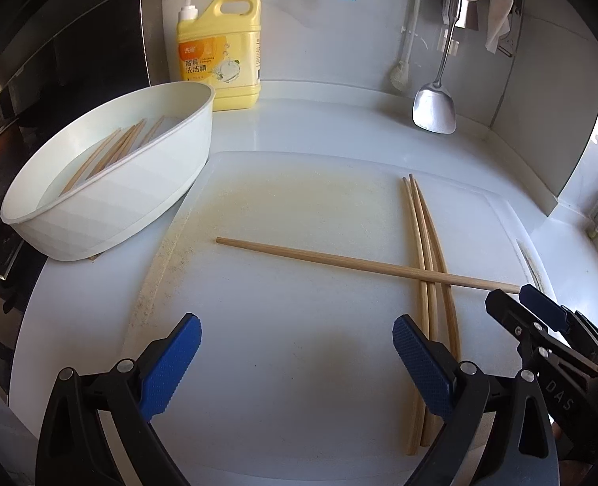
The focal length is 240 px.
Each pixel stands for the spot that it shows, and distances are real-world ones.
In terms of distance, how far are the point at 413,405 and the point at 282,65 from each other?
1.685 ft

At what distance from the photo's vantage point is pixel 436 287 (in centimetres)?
14.8

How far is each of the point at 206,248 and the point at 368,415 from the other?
0.148 meters

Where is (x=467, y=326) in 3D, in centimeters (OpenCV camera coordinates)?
(11.9, 5.8, 13.3)

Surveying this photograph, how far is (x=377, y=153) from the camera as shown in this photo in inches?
11.20

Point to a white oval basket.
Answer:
(139, 197)

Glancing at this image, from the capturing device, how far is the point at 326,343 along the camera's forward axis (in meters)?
0.126

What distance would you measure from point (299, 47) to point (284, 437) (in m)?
0.522

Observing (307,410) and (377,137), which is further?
(377,137)

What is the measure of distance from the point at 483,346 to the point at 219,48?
0.475 m

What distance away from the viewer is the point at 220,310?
5.30 inches

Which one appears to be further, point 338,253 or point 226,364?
point 338,253

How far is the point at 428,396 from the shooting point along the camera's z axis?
67mm

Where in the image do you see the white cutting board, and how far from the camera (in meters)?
(297,359), 0.120 meters

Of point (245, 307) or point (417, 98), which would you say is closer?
point (245, 307)

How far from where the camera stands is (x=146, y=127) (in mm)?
273

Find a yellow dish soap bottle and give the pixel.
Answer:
(218, 55)

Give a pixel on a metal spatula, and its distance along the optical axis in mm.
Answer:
(435, 110), 341 mm

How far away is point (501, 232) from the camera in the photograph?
0.200 meters

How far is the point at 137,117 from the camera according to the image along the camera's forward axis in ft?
0.928

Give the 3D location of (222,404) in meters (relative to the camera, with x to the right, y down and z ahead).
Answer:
(-0.040, 0.083, 0.101)
